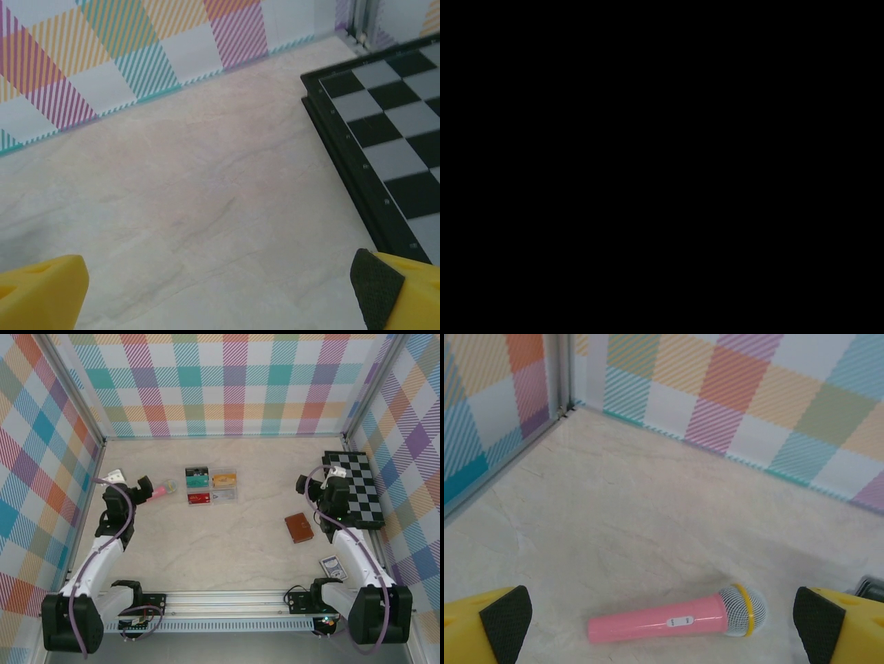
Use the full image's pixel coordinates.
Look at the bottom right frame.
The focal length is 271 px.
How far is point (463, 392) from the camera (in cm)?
33.1
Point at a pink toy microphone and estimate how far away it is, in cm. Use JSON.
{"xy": [674, 619], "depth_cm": 25.5}
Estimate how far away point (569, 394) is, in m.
0.530
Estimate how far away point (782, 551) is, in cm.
38.1
